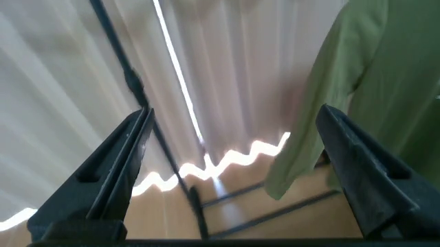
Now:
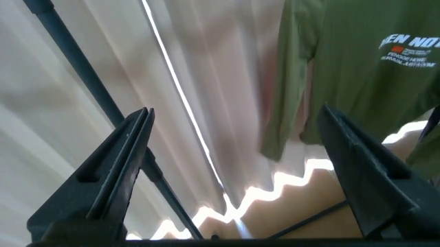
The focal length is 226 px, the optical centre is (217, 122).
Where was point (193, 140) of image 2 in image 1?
[179, 97]
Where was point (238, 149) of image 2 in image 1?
[218, 110]
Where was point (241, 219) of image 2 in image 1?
[218, 177]
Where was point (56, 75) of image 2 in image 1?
[70, 24]
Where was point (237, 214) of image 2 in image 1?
[215, 171]
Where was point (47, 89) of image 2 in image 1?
[62, 36]
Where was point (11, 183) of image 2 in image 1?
[25, 117]
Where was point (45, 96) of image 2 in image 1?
[60, 42]
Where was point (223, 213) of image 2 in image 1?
[203, 169]
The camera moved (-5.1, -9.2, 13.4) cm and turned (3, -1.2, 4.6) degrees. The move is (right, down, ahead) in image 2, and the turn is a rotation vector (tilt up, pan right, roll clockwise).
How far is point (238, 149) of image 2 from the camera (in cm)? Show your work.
Match in image 1: (218, 110)
Lens distortion: small
Corrected for the turn = (218, 110) rotated by (-3, 1.2, -4.6) degrees = (222, 122)
Disparity in y = 122 - 149 = -27 px
Pixels from centre = 122 - 122 = 0 px
Depth = (focal length · move down - pixels from centre · move ahead) / disparity = (226 · (-9.2) - 0 · 13.4) / (-27) = (-2079.2 - 0) / (-27) = -2079.2 / (-27) = 77.0 cm
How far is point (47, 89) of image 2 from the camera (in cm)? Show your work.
Match in image 1: (62, 36)
Lens distortion: small
Corrected for the turn = (62, 36) rotated by (-3, 1.2, -4.6) degrees = (66, 62)
Disparity in y = 62 - 89 = -27 px
Pixels from centre = 62 - 122 = -60 px
Depth = (focal length · move down - pixels from centre · move ahead) / disparity = (226 · (-9.2) - (-60) · 13.4) / (-27) = (-2079.2 - (-804)) / (-27) = -1275.2 / (-27) = 47.2 cm
